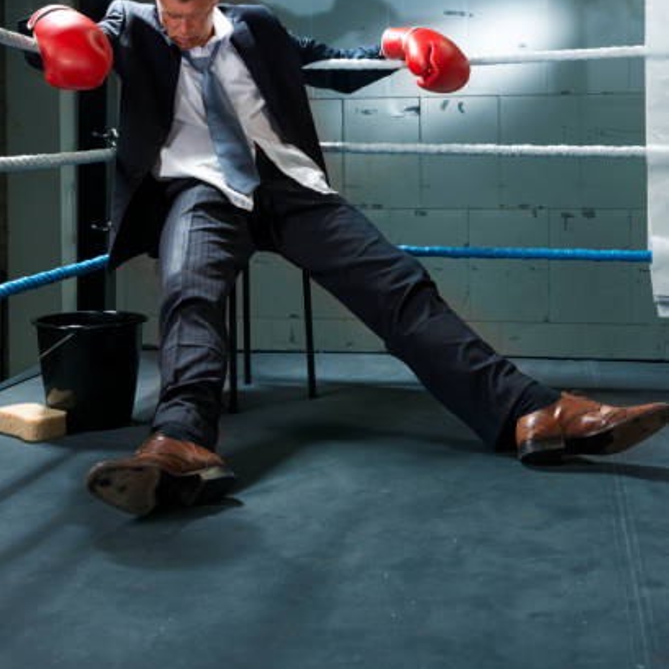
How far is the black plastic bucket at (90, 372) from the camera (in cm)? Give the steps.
Edge pixels: (90, 310), (90, 431)
Real size: about 27.1 cm
Size in the image = 431 - 310 = 121 px
Focal length: about 1000 px
Distance from the camera = focal length * real size / size in the image = 1000 * 27.1 / 121 = 224.0 cm
